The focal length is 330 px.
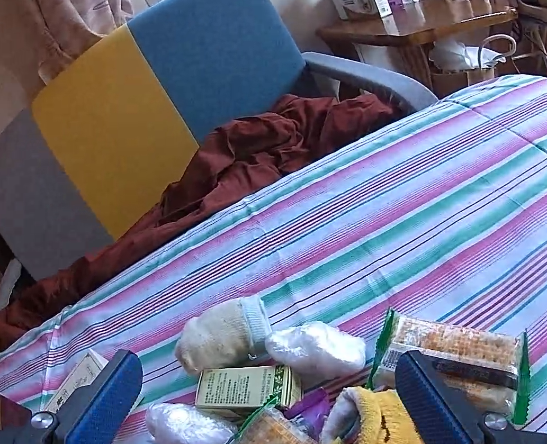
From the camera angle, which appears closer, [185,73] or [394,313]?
[394,313]

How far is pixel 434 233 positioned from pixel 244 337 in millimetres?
186

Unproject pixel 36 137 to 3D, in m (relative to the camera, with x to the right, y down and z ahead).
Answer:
(-0.704, -0.277, 0.765)

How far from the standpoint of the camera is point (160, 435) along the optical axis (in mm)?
186

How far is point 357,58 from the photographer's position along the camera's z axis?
982mm

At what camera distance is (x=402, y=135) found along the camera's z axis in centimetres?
38.7

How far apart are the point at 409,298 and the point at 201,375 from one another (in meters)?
0.17

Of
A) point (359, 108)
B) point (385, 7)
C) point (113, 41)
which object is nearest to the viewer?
point (359, 108)

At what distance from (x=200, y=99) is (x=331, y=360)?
0.79 metres

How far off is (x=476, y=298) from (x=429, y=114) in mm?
292

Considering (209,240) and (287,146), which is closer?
(209,240)

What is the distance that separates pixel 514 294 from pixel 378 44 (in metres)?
0.77

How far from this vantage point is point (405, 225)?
0.28 meters

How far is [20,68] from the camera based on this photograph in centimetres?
80.8

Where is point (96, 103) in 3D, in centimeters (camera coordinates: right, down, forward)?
(-48.6, -34.4, 77.0)

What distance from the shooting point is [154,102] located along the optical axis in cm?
80.0

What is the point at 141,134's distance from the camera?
822mm

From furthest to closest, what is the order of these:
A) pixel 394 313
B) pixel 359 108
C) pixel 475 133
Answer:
pixel 359 108, pixel 475 133, pixel 394 313

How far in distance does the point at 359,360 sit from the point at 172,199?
0.47 meters

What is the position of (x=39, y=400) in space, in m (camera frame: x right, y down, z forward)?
(-0.311, 0.226, 0.298)

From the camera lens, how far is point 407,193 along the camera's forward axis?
1.026 ft

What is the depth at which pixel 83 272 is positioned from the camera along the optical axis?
42.9cm

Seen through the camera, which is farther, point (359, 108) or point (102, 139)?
point (102, 139)
